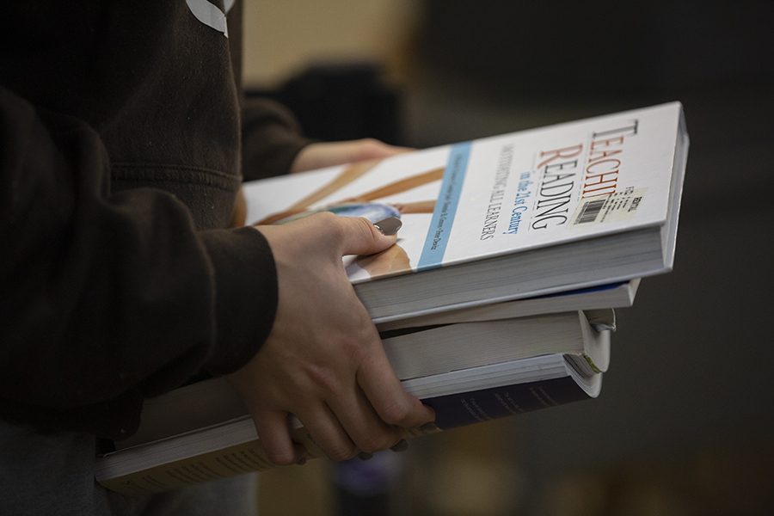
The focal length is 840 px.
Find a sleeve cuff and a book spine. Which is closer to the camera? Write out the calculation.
Sleeve cuff: pixel (240, 296), depth ~ 34.4 cm
Book spine: pixel (260, 462), depth ~ 42.5 cm
Depths: 34.4 < 42.5
Answer: sleeve cuff
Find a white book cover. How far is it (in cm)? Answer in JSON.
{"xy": [503, 192], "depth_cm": 43.5}
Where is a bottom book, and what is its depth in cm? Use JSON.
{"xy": [250, 454], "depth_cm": 41.5}
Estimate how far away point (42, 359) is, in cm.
32.0
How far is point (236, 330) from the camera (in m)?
0.34
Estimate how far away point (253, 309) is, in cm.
34.6
